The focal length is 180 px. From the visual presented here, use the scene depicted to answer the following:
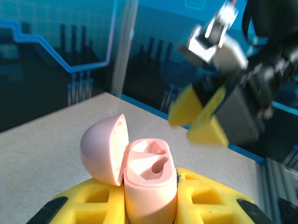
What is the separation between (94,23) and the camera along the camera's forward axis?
2.129 ft

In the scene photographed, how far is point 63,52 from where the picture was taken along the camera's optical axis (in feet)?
1.916

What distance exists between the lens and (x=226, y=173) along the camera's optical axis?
574mm

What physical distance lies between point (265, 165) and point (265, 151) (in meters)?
0.058

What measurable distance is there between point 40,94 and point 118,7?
0.446m

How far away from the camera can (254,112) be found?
18.3 cm

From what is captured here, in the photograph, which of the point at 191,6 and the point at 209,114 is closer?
the point at 209,114

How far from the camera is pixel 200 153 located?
635 millimetres

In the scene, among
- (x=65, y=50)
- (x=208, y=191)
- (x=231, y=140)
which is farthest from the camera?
(x=65, y=50)

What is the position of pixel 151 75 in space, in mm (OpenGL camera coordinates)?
(14, 166, -829)

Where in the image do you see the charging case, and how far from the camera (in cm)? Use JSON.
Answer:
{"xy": [150, 182], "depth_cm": 6.1}

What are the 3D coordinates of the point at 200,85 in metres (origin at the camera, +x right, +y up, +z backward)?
(0.075, 0.038, -0.263)

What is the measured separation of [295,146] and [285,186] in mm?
163

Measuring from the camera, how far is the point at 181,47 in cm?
22.0

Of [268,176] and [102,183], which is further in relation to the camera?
[268,176]

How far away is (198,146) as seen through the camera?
670 millimetres

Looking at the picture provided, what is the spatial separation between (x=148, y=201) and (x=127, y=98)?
873 millimetres

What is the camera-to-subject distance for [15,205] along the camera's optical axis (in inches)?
13.82
